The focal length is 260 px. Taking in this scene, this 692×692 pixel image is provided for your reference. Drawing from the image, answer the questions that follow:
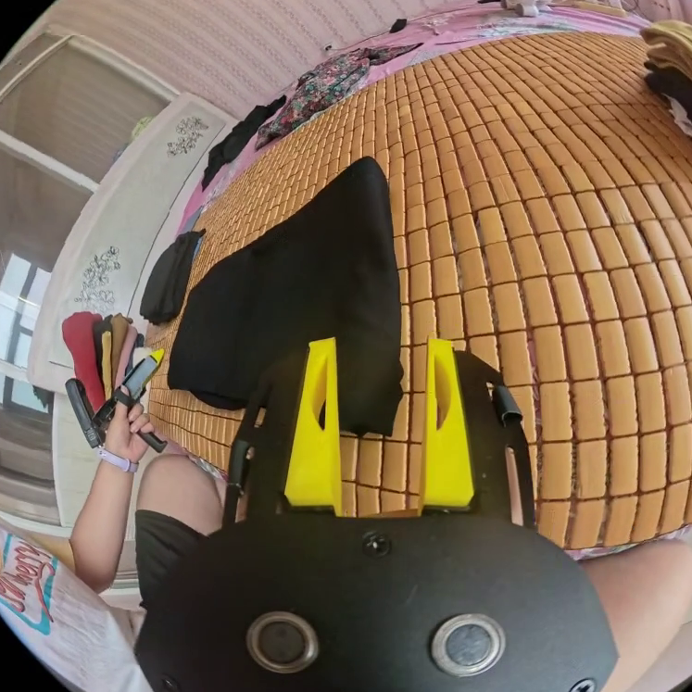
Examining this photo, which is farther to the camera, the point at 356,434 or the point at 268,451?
the point at 356,434

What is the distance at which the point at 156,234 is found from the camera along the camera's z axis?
41.17 inches

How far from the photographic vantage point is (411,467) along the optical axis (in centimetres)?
17.7

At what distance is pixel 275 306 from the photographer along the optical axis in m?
0.33

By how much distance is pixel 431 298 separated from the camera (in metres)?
0.21

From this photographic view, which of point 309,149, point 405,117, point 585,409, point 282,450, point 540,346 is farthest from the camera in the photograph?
point 309,149

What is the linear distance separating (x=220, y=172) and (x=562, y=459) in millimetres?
1559

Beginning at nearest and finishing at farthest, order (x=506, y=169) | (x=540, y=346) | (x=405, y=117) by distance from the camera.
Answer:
(x=540, y=346), (x=506, y=169), (x=405, y=117)

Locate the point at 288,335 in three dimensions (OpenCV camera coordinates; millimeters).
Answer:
(-66, -11, 296)

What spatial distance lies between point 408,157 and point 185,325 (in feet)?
1.55

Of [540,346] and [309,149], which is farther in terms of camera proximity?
[309,149]

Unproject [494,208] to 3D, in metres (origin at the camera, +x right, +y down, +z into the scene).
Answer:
(0.130, -0.123, 0.188)

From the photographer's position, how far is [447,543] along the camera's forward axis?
0.04 m

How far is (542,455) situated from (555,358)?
66mm

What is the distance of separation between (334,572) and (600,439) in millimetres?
178

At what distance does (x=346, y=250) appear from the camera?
0.27 m

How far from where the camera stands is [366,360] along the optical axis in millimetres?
214

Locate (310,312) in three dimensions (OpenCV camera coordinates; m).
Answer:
(-0.039, -0.036, 0.283)

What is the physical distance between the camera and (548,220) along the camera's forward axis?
0.15m

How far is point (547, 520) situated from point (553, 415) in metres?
0.07

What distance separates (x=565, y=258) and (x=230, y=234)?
661mm

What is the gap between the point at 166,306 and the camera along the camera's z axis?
2.182 feet

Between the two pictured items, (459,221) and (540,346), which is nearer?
(540,346)
